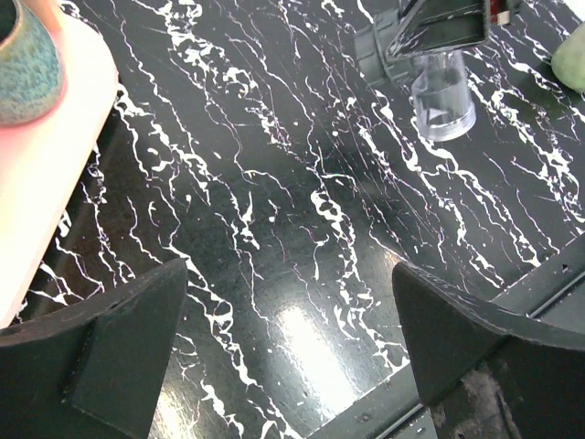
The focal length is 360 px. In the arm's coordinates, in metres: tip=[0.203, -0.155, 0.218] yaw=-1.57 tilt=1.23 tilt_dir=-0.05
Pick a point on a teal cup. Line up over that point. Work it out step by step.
Teal cup: at (23, 60)
Going straight down, the gripper lands at: (258, 319)
Offset right in the picture ≈ -0.207 m
Offset up in the picture ≈ 0.189 m
Picture right, in the arm's axes = (cos(yaw), sin(yaw)) = (cos(-1.57), sin(-1.57)) = (0.001, -1.000)
Picture up, in the arm's axes = (-sin(yaw), cos(yaw)) = (1.000, 0.001)
Move = offset right × picture right + offset up × picture up = -0.207 × (0.001, -1.000) + 0.189 × (1.000, 0.001) = (0.189, 0.207) m
Target = tip + move = (0.203, -0.155) + (0.189, 0.207) = (0.392, 0.052) m
Length of the move = √(0.189² + 0.207²) = 0.280 m
Already lined up (within 0.02 m)? 0.280 ≥ 0.02, so no
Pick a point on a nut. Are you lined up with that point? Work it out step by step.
Nut: at (377, 60)
Going straight down, the gripper lands at: (258, 319)
Offset right in the picture ≈ 0.089 m
Offset up in the picture ≈ 0.215 m
Picture right, in the arm's axes = (cos(yaw), sin(yaw)) = (cos(-1.57), sin(-1.57)) = (0.001, -1.000)
Picture up, in the arm's axes = (-sin(yaw), cos(yaw)) = (1.000, 0.001)
Move = offset right × picture right + offset up × picture up = 0.089 × (0.001, -1.000) + 0.215 × (1.000, 0.001) = (0.215, -0.089) m
Target = tip + move = (0.203, -0.155) + (0.215, -0.089) = (0.418, -0.244) m
Length of the move = √(0.215² + (-0.089)²) = 0.233 m
Lined up (within 0.02 m)? 0.233 ≥ 0.02, so no
